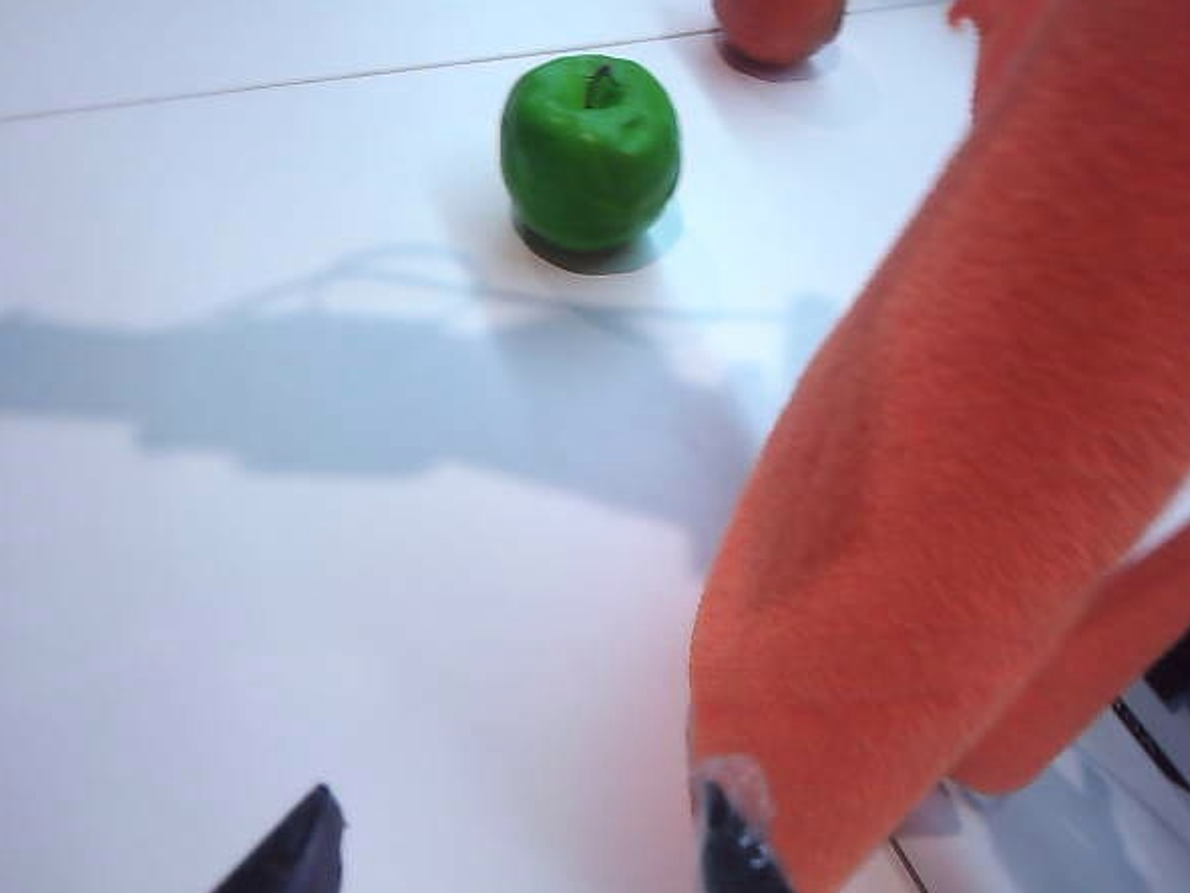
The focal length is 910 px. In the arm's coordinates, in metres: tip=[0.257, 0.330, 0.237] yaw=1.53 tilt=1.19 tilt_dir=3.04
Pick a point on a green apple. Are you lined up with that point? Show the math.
Green apple: pixel (587, 147)
Spot straight below the gripper: below the image
Error right in the image: about 0.011 m
Error up in the image: about 0.290 m
Image right, in the arm's axes = (cos(yaw), sin(yaw)) = (cos(1.53), sin(1.53)) = (0.041, 0.999)
Image up, in the arm's axes = (-sin(yaw), cos(yaw)) = (-0.999, 0.041)
Move = error right * image right + error up * image up = 0.011 * (0.041, 0.999) + 0.290 * (-0.999, 0.041) = (-0.289, 0.023) m
New position = tip + move = (0.257, 0.330) + (-0.289, 0.023) = (-0.032, 0.353) m
Length of the move = sqrt((-0.289)^2 + 0.023^2) = 0.290 m
Lined up (within 0.02 m)? 0.290 >= 0.02, so no
